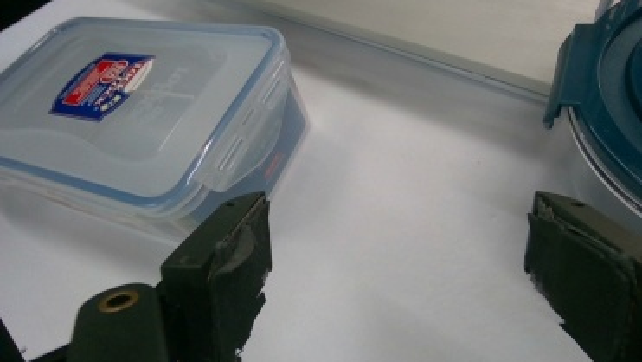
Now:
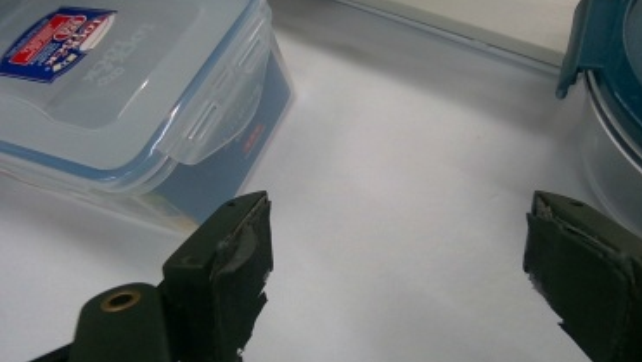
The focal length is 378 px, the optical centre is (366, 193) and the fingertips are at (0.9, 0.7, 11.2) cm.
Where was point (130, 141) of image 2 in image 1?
[170, 172]
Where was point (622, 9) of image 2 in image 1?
[597, 52]
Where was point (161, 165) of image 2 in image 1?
[196, 192]
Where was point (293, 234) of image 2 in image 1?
[309, 254]
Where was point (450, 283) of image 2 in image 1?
[451, 296]
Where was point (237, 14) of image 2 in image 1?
[261, 58]
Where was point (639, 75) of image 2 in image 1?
[611, 111]
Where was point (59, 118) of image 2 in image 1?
[107, 152]
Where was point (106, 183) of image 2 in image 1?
[148, 209]
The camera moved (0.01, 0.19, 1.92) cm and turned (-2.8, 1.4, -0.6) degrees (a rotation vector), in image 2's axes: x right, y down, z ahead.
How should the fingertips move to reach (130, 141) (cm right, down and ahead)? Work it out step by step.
In image 1: (170, 172)
Lens distortion: small
With the camera's turn undone = (170, 172) rotated by (2.8, -1.4, 0.6) degrees = (158, 151)
Shift in x = 158 − 130 = 28 px
Pixels from centre = 158 − 366 = -208 px
Depth = (focal length × move right − pixels from centre × move ahead) / shift = (378 × 0.01 − (-208) × 1.92) / 28 = (3.78 − (-399.36)) / 28 = 403.14 / 28 = 14.4 cm
Right of the camera = (x − centre x) × depth / focal length = (130 − 366) × 14.4 / 378 = -9.0 cm
Down from the camera = (y − centre y) × depth / focal length = (141 − 193) × 14.4 / 378 = -2.0 cm
Offset = (right, down, depth) − fingertips = (-9.0, -2.0, 14.4) − (0.9, 0.7, 11.2) = (-9.9, -2.7, 3.2) cm
Between the fingers? no
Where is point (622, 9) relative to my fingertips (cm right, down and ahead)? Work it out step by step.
In image 1: (597, 52)
Lens distortion: small
With the camera's turn undone = (597, 52) rotated by (2.8, -1.4, 0.6) degrees = (590, 35)
Shift in x = 590 − 622 = -32 px
Pixels from centre = 590 − 366 = 224 px
Depth = (focal length × move right − pixels from centre × move ahead) / shift = (378 × 0.01 − 224 × 1.92) / (-32) = (3.78 − 430.08) / (-32) = -426.3 / (-32) = 13.3 cm
Right of the camera ≈ 9.1 cm
Down from the camera ≈ -6.6 cm
Offset = (right, down, depth) − fingertips = (9.1, -6.6, 13.3) − (0.9, 0.7, 11.2) = (8.2, -7.3, 2.1) cm
Between the fingers? no
